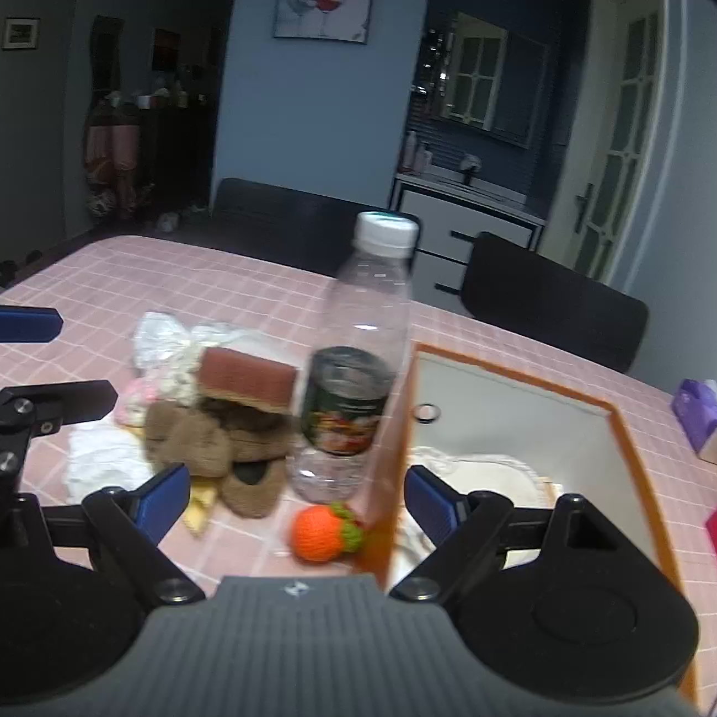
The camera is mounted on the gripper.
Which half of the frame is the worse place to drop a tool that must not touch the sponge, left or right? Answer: left
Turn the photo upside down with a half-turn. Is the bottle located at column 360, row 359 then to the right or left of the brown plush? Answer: left
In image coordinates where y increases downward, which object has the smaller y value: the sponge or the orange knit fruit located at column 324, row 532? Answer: the sponge
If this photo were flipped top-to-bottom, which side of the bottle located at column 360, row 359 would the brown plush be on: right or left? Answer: left
